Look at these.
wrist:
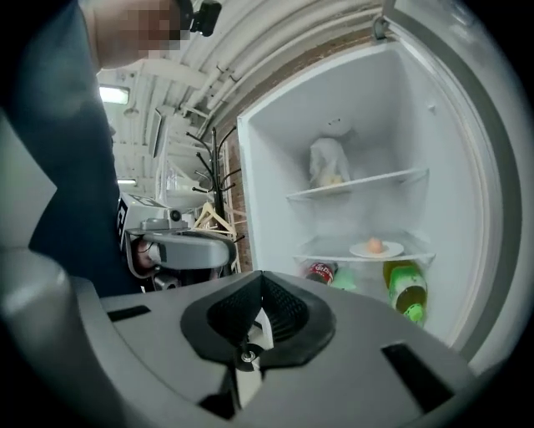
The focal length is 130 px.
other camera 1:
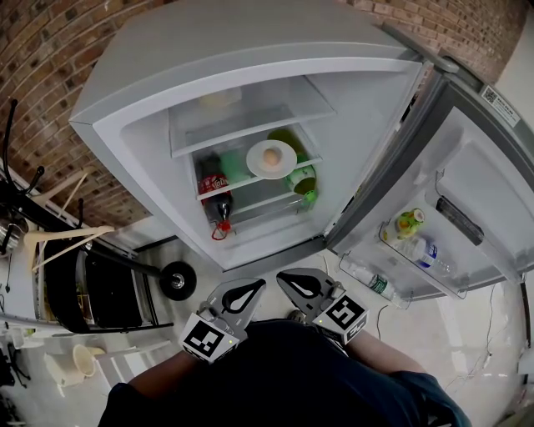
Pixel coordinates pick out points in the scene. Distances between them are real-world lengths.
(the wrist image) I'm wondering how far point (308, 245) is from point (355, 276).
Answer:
The distance from point (355, 276) to point (308, 245) is 11.2 inches.
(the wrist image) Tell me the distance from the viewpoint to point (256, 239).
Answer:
Point (256, 239) is at a depth of 12.4 inches.
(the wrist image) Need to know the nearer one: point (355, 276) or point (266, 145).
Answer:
Of point (355, 276) and point (266, 145), the shallower in depth is point (266, 145).
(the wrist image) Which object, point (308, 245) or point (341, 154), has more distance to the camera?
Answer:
Comparing point (341, 154) and point (308, 245), the more distant object is point (308, 245).
